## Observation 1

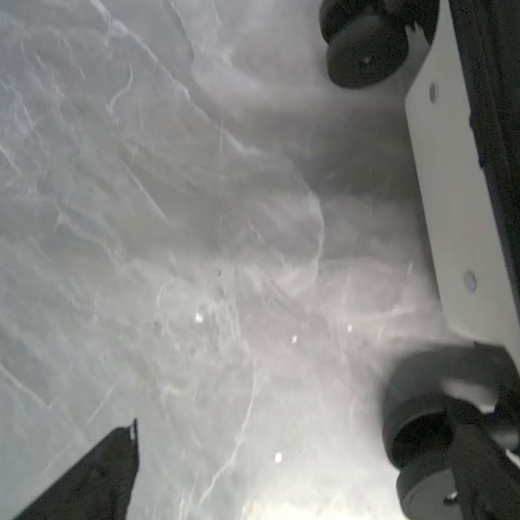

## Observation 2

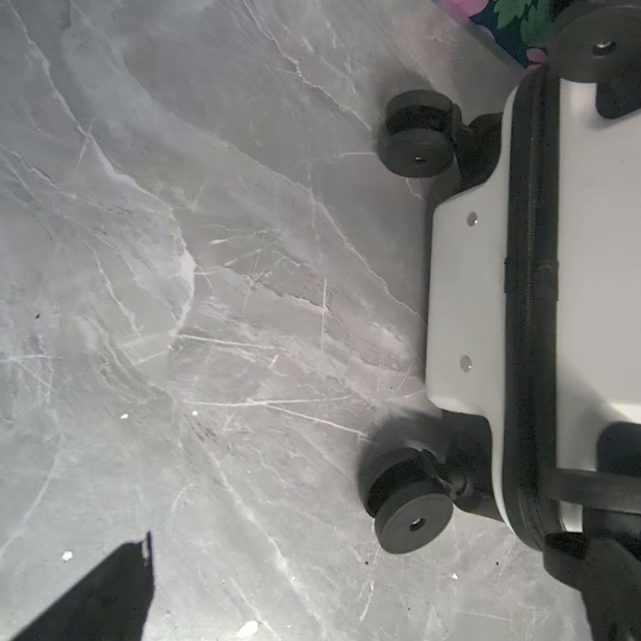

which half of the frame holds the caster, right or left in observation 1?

right

